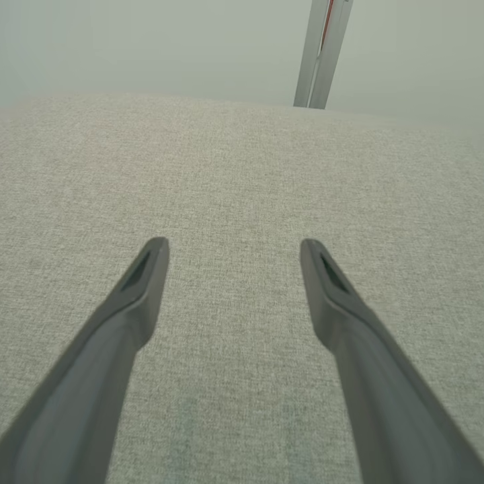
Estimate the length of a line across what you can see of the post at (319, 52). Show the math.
Physical span ≈ 7.6 cm
Endpoints: (303, 49), (338, 56)
Span in the image = sqrt((338 - 303)^2 + (56 - 49)^2) = 36 px
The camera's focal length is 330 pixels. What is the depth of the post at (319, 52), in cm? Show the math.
Depth = focal length * physical span / span in the image = 330 * 7.6 / 36 = 69.7 cm
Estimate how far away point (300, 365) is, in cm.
17.0
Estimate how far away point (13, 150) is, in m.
0.313
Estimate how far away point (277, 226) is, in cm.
24.0
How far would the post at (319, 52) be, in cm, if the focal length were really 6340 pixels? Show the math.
Depth = focal length * physical span / span in the image = 6340 * 7.6 / 36 = 1338.4 cm
